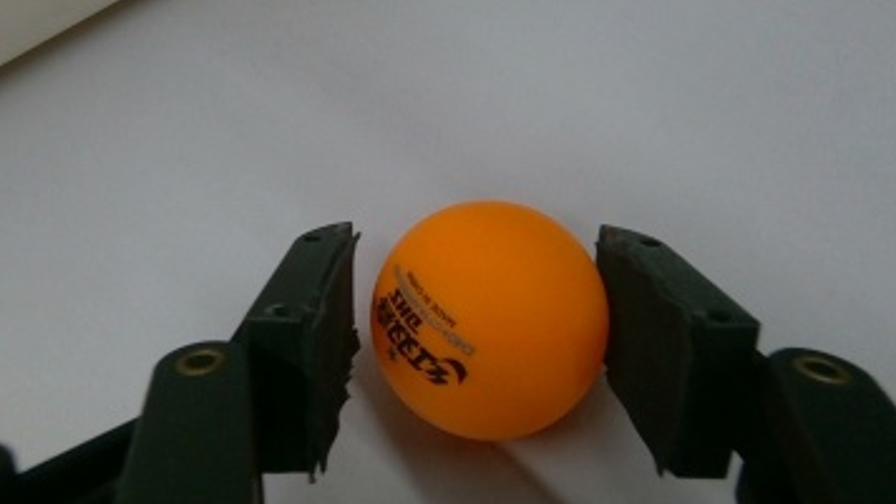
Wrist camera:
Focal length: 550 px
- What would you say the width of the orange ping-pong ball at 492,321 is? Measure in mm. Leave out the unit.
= 33
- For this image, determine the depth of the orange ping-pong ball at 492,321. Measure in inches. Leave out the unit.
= 2.7
